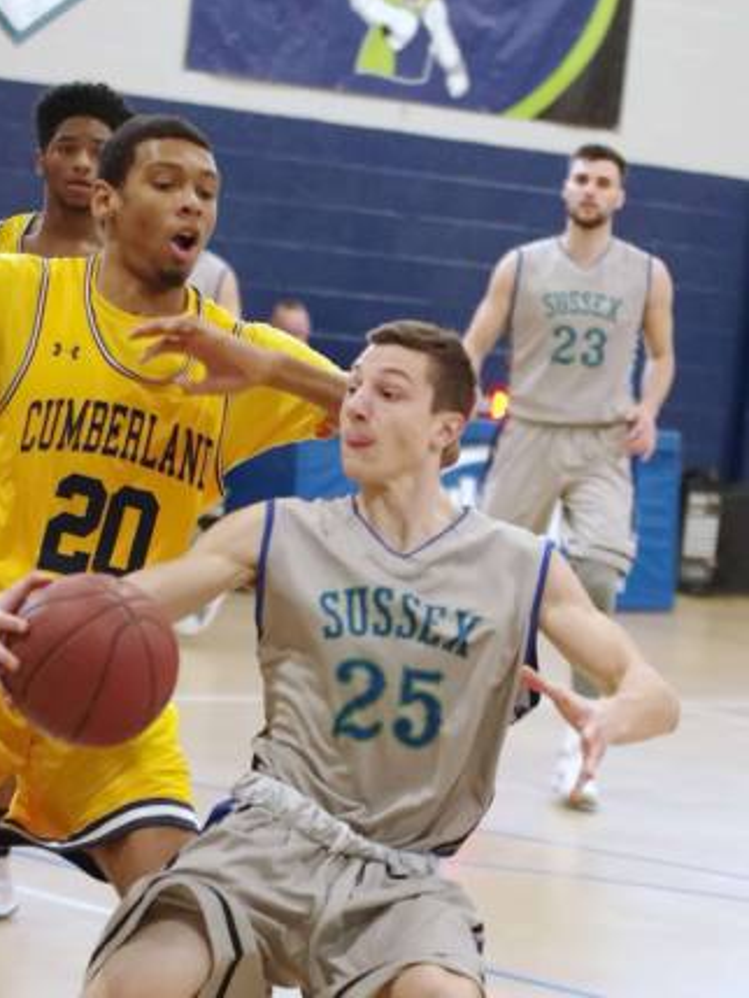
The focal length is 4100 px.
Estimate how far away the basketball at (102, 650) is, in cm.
648.3
